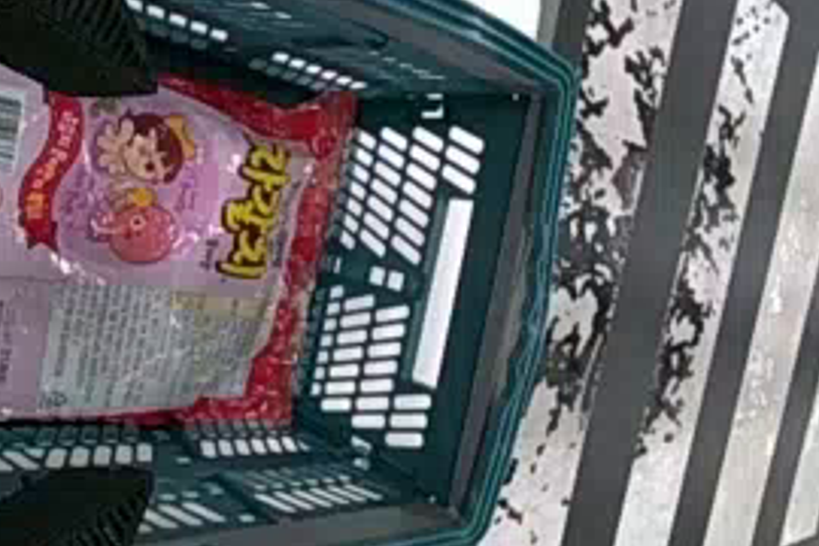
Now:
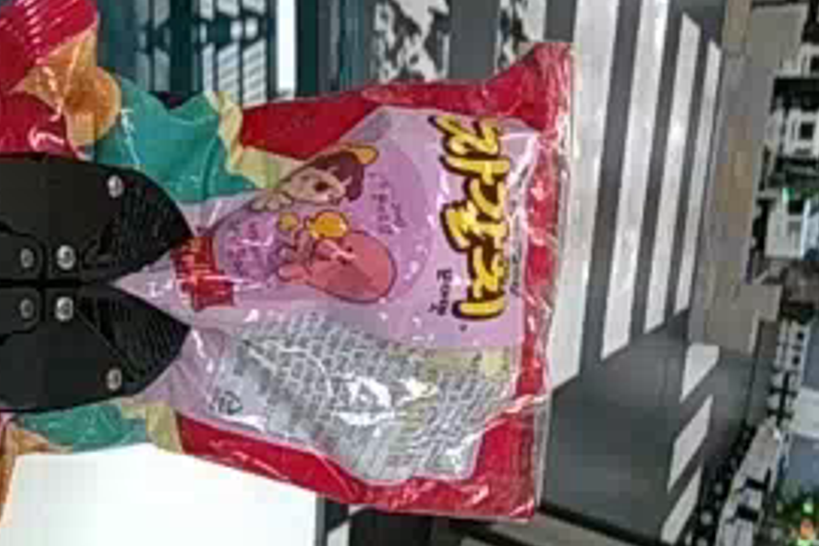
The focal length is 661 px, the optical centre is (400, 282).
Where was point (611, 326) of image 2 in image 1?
[796, 510]
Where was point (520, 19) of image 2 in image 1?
[728, 157]
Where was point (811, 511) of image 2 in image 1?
out of view
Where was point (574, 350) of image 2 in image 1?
[747, 532]
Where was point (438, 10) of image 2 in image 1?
[634, 143]
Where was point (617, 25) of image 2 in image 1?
out of view
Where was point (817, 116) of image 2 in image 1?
out of view
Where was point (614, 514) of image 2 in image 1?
out of view
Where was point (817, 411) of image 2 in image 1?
out of view
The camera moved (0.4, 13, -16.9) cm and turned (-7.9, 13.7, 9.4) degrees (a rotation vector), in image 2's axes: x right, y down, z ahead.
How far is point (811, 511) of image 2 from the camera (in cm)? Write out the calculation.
Same point in image 1: out of view, so can't triangulate
Estimated depth ~ 956.3 cm
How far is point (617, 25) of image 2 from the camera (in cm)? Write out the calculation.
Same point in image 1: out of view, so can't triangulate
Estimated depth ~ 342.3 cm
